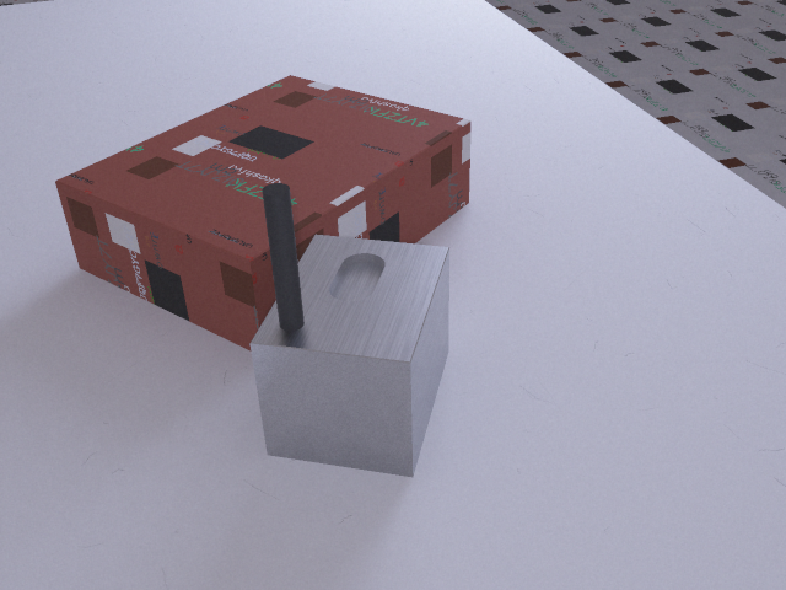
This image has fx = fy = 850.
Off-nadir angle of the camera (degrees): 55
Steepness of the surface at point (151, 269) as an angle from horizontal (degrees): 90
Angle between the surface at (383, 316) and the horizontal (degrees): 0
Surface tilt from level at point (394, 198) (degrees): 90
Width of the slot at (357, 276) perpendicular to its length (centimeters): 2
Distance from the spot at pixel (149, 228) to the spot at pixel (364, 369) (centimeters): 19
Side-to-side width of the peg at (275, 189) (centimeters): 1
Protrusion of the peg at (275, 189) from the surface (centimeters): 7
